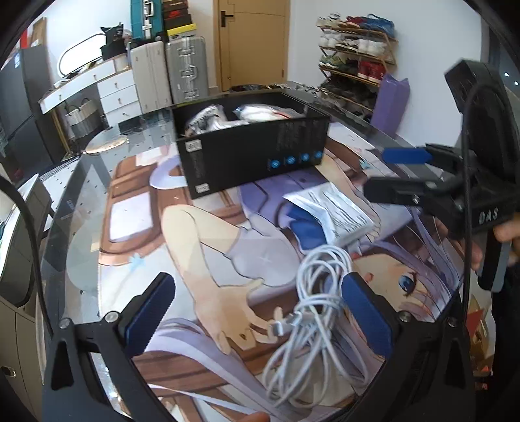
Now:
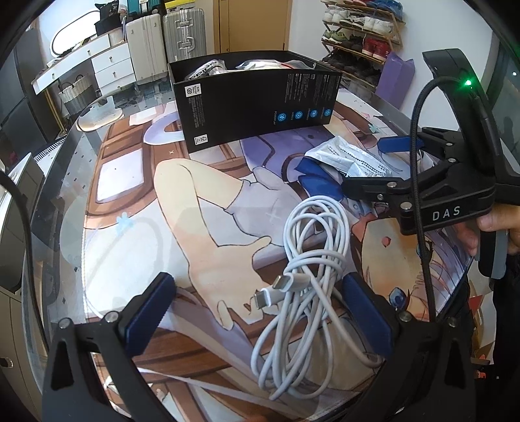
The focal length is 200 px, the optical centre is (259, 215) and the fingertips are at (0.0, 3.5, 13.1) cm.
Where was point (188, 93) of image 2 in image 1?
[189, 148]
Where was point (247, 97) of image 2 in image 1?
[242, 150]
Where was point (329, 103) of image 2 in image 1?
[320, 146]
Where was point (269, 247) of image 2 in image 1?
[262, 287]
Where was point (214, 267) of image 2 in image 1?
[216, 304]
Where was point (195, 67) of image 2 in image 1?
[195, 111]
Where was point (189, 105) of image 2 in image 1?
[190, 158]
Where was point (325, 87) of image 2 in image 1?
[315, 132]
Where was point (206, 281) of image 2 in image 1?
[209, 315]
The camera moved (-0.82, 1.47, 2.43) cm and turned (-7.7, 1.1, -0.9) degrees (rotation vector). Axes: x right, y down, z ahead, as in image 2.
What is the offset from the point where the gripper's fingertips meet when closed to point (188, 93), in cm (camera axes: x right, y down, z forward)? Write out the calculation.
Same point in image 1: (189, 148)
Lens distortion: too large to triangulate
Depth ≈ 13.2 cm
Right of the camera ≈ -5.7 cm
Down from the camera ≈ -9.9 cm
From the fingertips = (right, down, depth) - fingertips = (-5.7, -9.9, 13.2) - (0.0, 3.5, 13.1) = (-5.7, -13.4, 0.1) cm
Would the fingertips close on that exact spot? no
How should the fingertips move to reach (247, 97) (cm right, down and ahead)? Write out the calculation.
Same point in image 1: (242, 150)
Lens distortion: too large to triangulate
Depth ≈ 15.9 cm
Right of the camera ≈ -1.1 cm
Down from the camera ≈ -10.7 cm
From the fingertips = (right, down, depth) - fingertips = (-1.1, -10.7, 15.9) - (0.0, 3.5, 13.1) = (-1.1, -14.2, 2.8) cm
Would the fingertips close on that exact spot? no
